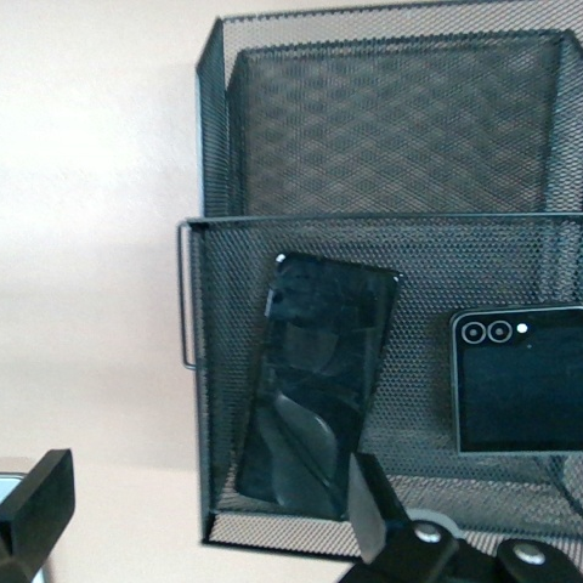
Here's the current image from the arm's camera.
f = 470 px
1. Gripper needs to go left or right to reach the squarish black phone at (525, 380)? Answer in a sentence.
The side of the gripper that the squarish black phone at (525, 380) is on is the right.
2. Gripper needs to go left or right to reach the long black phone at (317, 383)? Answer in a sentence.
The side of the gripper that the long black phone at (317, 383) is on is the right.
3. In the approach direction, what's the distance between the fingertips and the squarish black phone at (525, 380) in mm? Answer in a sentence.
To be level with the squarish black phone at (525, 380), the gripper must still advance 87 millimeters.
